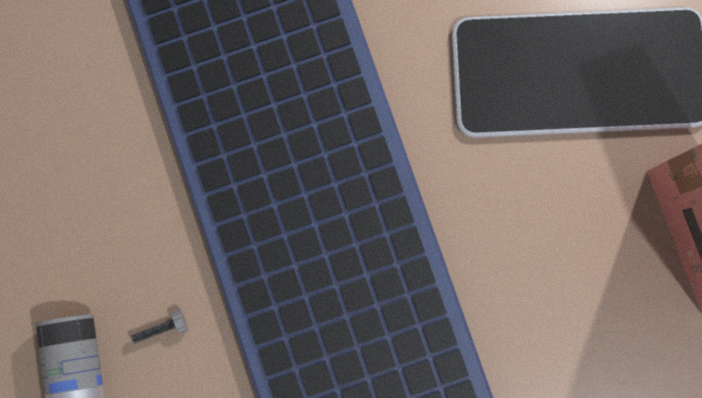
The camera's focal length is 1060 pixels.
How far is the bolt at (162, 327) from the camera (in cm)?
64.0
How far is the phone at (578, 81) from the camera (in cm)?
64.8
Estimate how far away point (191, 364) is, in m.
0.631
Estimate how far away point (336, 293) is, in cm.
61.8
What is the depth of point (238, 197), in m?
0.628
